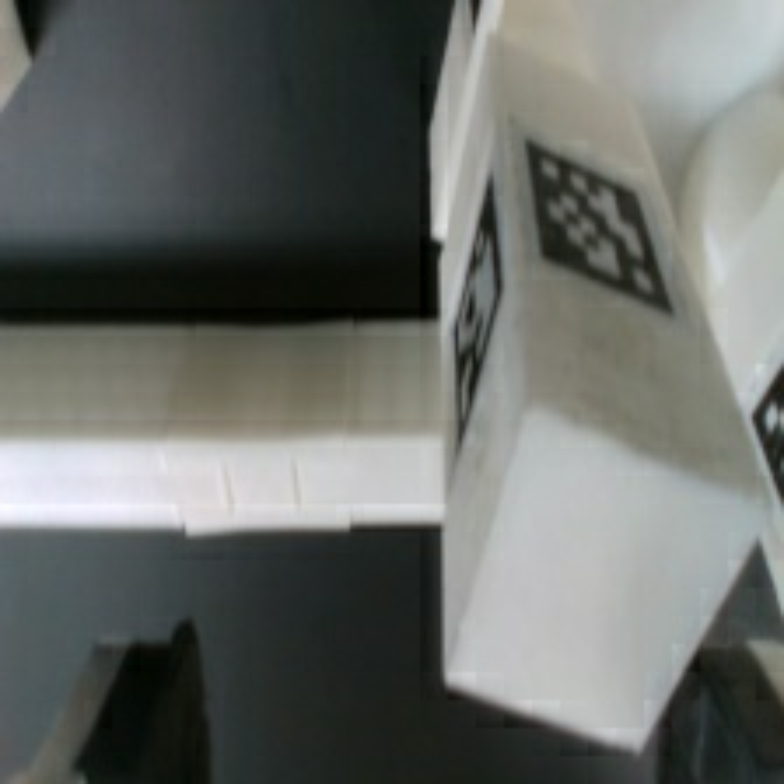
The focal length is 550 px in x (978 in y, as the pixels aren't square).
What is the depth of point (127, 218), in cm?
16.4
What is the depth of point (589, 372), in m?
0.067
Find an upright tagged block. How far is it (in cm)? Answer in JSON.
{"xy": [579, 351], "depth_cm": 6.8}
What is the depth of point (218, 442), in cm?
15.5
